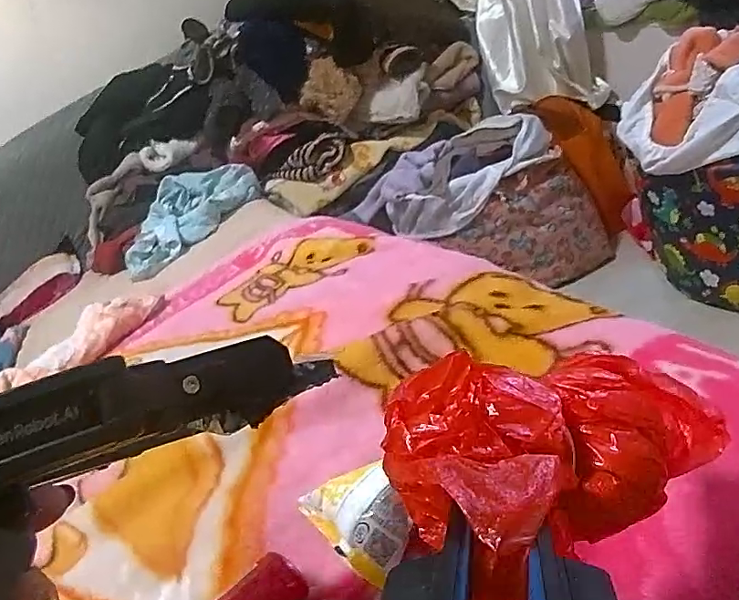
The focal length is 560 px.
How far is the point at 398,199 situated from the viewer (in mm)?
1481

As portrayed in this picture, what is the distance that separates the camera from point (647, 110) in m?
1.05

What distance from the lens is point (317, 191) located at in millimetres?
1723

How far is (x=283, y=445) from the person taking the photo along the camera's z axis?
1.300 ft

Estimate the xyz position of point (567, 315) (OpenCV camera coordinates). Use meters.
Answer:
(0.151, 0.010, 0.411)

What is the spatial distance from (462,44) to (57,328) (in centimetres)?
152.8

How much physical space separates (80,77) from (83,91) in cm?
6.9

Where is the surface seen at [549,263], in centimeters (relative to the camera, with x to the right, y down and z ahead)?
(47.2, -10.2, 143.2)

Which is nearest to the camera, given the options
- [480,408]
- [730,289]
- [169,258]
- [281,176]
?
[480,408]

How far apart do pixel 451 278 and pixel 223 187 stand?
1174mm

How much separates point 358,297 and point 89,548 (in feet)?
1.16

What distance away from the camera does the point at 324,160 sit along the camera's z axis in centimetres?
173.3

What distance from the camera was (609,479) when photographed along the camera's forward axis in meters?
0.13

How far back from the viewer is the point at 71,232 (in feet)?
6.57

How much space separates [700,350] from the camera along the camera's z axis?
0.33 m

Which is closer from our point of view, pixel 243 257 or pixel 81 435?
pixel 81 435

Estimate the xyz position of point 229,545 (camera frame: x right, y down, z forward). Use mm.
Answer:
(-95, 149, 322)

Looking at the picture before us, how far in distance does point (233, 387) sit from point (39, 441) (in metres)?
0.07

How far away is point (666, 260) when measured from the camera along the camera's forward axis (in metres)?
1.22

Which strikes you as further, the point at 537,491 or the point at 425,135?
the point at 425,135

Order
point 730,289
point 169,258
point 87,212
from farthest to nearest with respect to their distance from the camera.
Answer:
point 87,212, point 169,258, point 730,289

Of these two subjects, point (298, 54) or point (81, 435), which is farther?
point (298, 54)

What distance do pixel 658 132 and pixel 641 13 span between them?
0.68 metres
